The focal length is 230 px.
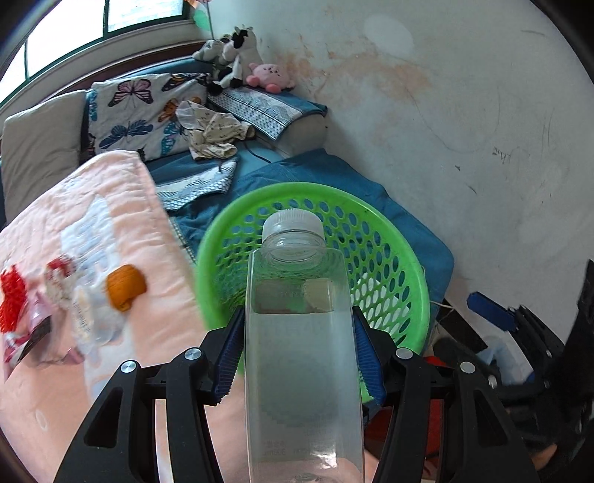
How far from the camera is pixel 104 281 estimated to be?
0.619 ft

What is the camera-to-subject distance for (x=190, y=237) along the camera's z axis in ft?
1.94

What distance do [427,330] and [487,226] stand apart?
657 millimetres

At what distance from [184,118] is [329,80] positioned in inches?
24.51

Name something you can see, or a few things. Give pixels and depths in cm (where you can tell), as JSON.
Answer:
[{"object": "red mesh scrap", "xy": [11, 301]}, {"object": "white cap", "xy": [293, 225], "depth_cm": 12.9}, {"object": "pink quilted blanket", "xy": [111, 222], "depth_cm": 22.8}, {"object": "round green perforated plastic basket", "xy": [408, 268], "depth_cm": 28.3}]

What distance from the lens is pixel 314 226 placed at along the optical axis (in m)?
0.13

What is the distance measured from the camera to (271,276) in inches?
4.45

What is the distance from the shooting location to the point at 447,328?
895 millimetres

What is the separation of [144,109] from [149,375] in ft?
3.56

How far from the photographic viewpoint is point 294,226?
12.9cm

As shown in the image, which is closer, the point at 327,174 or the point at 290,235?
the point at 290,235

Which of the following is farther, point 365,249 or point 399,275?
point 365,249

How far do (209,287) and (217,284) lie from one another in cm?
2.0

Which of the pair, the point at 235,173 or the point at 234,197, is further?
the point at 235,173

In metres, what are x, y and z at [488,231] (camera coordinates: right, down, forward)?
(0.679, -0.074, 0.592)

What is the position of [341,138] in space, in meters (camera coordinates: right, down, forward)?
(0.190, -0.480, 0.860)

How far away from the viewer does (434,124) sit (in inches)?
22.10

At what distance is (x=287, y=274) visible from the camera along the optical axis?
4.49 inches
